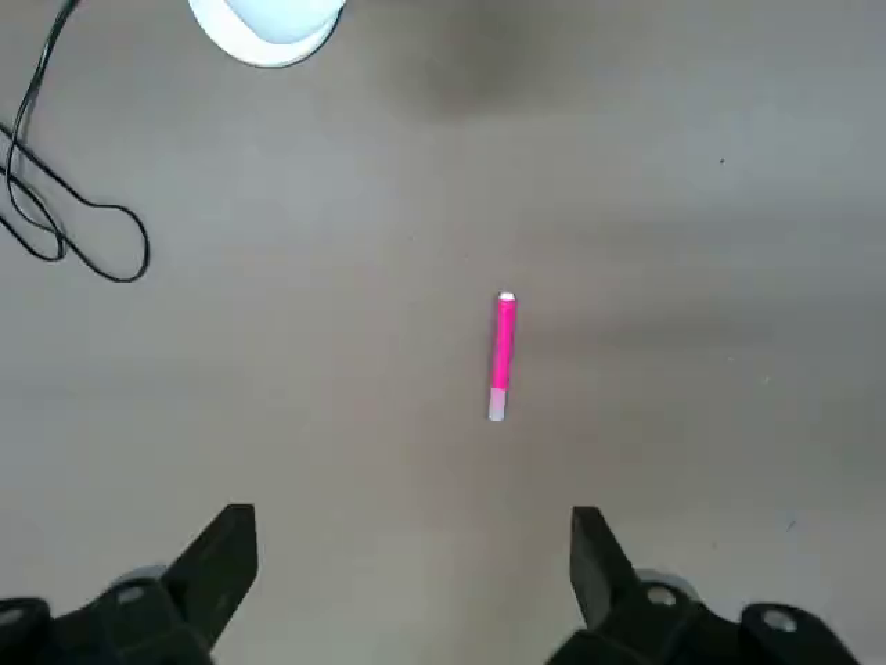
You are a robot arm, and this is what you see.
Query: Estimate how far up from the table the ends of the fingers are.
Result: 0.390m.
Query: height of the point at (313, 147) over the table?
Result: 0.000m.
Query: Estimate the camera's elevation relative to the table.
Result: 0.529m.
